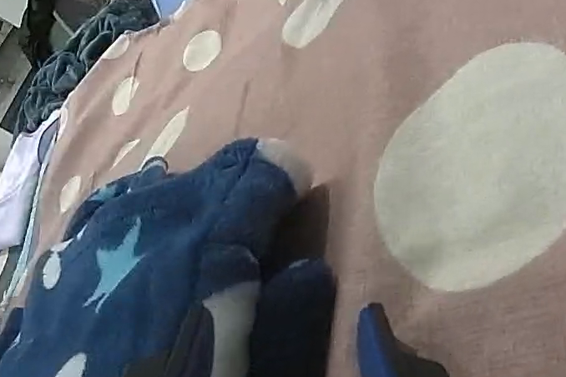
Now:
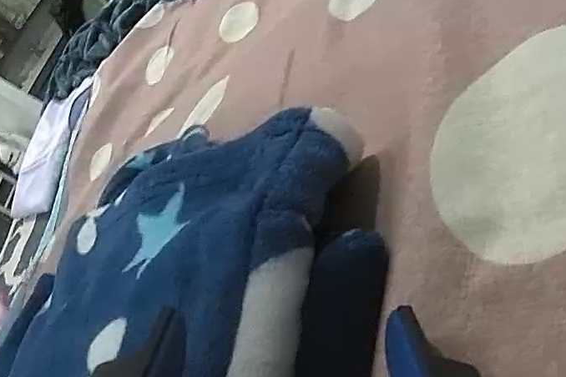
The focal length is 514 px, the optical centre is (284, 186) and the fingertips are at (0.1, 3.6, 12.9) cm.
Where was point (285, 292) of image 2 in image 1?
[232, 325]
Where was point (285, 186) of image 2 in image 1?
[231, 219]
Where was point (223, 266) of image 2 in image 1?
[171, 301]
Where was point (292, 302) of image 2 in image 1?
[239, 336]
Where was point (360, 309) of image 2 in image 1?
[306, 343]
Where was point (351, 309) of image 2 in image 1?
[297, 343]
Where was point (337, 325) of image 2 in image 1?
[285, 357]
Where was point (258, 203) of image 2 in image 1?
[203, 237]
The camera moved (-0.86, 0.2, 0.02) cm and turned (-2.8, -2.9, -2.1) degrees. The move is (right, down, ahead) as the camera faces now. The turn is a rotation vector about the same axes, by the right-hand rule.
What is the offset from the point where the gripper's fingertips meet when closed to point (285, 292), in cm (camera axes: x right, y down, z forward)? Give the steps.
Match in image 1: (232, 325)
Lens distortion: small
With the camera's turn undone = (232, 325) rotated by (2.8, 2.9, 2.1) degrees = (254, 296)
Disparity in x = 254 − 285 = -31 px
Pixels from centre = 254 − 284 = -30 px
Depth = (focal length × move right − pixels from centre × move ahead) / disparity = (514 × (-0.86) − (-30) × 0.02) / (-31) = (-442.04 − (-0.6)) / (-31) = -441.44 / (-31) = 14.2 cm
Right of the camera = (x − centre x) × depth / focal length = (285 − 284) × 14.2 / 514 = 0.0 cm
Down from the camera = (y − centre y) × depth / focal length = (292 − 186) × 14.2 / 514 = 2.9 cm
Offset = (right, down, depth) − fingertips = (0.0, 2.9, 14.2) − (0.1, 3.6, 12.9) = (-0.1, -0.7, 1.3) cm
Between the fingers? maybe
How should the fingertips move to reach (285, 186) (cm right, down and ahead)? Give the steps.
Match in image 1: (231, 219)
Lens distortion: small
With the camera's turn undone = (231, 219) rotated by (2.8, 2.9, 2.1) degrees = (257, 192)
Disparity in x = 257 − 285 = -28 px
Pixels from centre = 257 − 284 = -27 px
Depth = (focal length × move right − pixels from centre × move ahead) / disparity = (514 × (-0.86) − (-27) × 0.02) / (-28) = (-442.04 − (-0.54)) / (-28) = -441.5 / (-28) = 15.8 cm
Right of the camera = (x − centre x) × depth / focal length = (285 − 284) × 15.8 / 514 = 0.0 cm
Down from the camera = (y − centre y) × depth / focal length = (186 − 186) × 15.8 / 514 = 0.0 cm
Offset = (right, down, depth) − fingertips = (0.0, 0.0, 15.8) − (0.1, 3.6, 12.9) = (-0.1, -3.6, 2.9) cm
Between the fingers? no
